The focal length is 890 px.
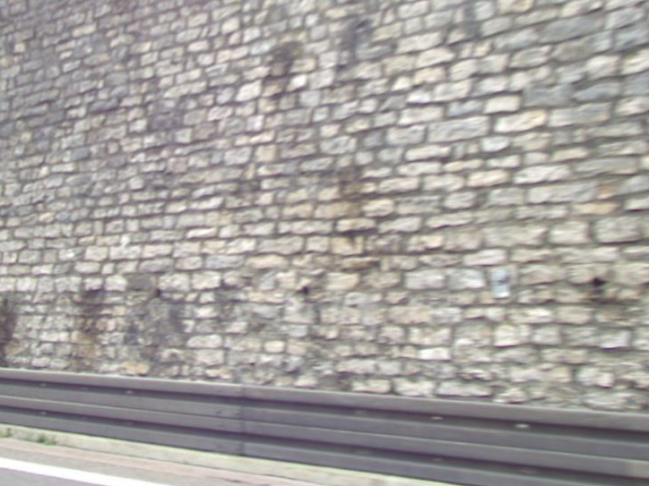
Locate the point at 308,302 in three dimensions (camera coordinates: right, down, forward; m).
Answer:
(-0.16, 0.55, 8.48)

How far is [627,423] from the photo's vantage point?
20.6 ft

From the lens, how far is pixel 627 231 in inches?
279

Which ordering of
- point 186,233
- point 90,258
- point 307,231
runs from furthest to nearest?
point 90,258 > point 186,233 > point 307,231

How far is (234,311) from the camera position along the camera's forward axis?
8884mm

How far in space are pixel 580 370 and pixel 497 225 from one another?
132 centimetres

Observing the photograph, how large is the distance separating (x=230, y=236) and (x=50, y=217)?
9.46ft

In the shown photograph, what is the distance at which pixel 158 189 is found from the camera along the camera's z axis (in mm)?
9860

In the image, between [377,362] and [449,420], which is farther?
[377,362]

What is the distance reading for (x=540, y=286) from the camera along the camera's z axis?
7.36 meters

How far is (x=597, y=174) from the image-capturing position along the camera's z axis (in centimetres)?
737

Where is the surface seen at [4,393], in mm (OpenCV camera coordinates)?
(-3626, 1663, 9685)

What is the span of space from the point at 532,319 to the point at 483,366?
0.52 metres

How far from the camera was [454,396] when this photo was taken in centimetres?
754

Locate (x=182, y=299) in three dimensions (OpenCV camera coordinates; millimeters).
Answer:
(-1495, 577, 9295)

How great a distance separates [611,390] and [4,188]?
7.85m

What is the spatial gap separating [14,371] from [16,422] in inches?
42.5

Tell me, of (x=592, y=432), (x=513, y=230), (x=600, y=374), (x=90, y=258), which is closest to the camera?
(x=592, y=432)

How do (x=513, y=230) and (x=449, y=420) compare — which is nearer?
(x=449, y=420)

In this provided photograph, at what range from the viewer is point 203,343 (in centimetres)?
901

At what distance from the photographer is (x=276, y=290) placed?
869 cm

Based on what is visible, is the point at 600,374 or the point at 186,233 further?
the point at 186,233

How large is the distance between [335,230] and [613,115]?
251 cm
